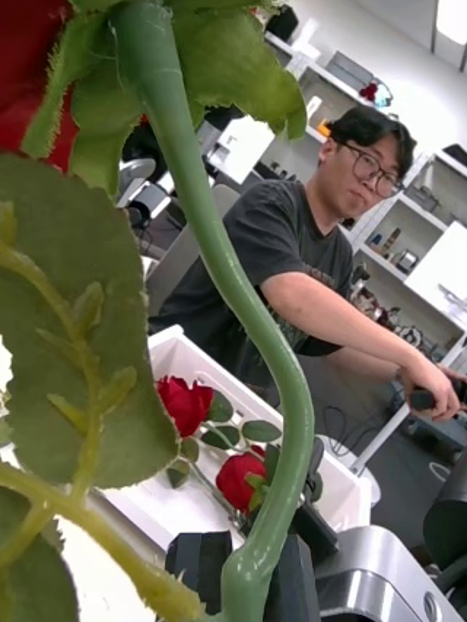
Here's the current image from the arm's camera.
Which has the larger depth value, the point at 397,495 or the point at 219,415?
the point at 397,495
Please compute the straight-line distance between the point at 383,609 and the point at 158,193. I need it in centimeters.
200 cm
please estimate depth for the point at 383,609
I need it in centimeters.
12 cm
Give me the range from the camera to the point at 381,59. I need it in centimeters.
544 cm
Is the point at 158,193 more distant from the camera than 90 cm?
yes
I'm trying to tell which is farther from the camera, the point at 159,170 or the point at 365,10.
the point at 365,10
